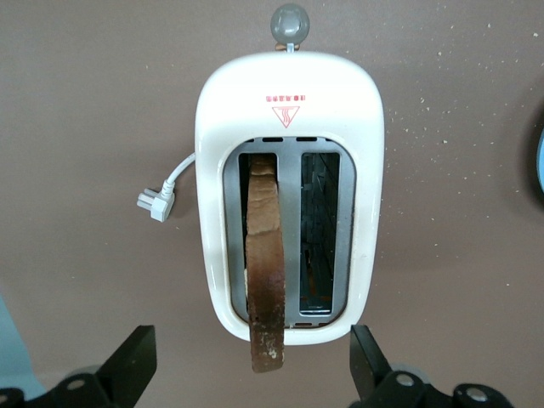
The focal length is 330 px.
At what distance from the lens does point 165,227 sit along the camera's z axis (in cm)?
40.5

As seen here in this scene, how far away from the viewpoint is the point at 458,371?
18.86 inches

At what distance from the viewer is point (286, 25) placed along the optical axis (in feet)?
0.651

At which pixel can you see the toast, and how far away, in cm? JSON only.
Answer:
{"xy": [265, 272], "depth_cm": 16.3}

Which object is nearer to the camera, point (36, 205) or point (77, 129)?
point (77, 129)

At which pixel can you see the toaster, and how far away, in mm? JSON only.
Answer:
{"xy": [289, 110], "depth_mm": 201}

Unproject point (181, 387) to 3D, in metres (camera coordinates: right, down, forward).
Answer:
(-0.143, 0.275, 0.499)

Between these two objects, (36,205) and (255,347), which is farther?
(36,205)

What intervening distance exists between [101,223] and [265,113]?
0.991 feet

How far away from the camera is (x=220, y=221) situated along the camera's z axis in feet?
0.749

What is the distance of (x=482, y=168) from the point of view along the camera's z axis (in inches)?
14.71

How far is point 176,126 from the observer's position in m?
0.362

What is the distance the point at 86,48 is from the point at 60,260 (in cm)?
26.3

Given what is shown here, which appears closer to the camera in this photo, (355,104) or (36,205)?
(355,104)

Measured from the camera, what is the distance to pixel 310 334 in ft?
0.855

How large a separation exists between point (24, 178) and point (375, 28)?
42.6 centimetres

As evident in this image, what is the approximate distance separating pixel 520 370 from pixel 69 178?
664 millimetres

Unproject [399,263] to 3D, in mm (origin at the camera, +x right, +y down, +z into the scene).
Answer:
(158, 72, 419)

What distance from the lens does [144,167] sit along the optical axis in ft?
1.245
